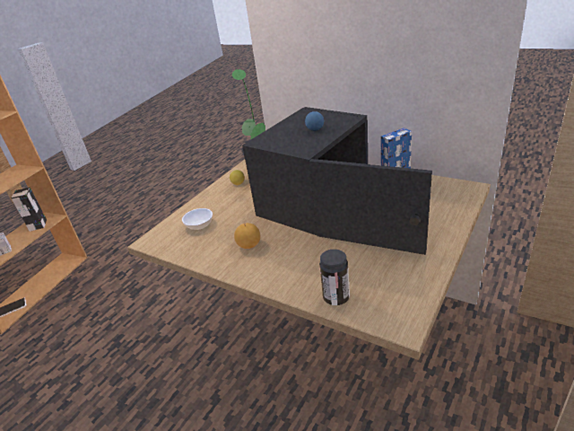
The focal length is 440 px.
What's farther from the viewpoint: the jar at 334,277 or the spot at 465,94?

The spot at 465,94, I'd say.

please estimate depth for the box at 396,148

Around 140 cm.

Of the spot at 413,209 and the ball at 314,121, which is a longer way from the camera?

The ball at 314,121, it's more distant.

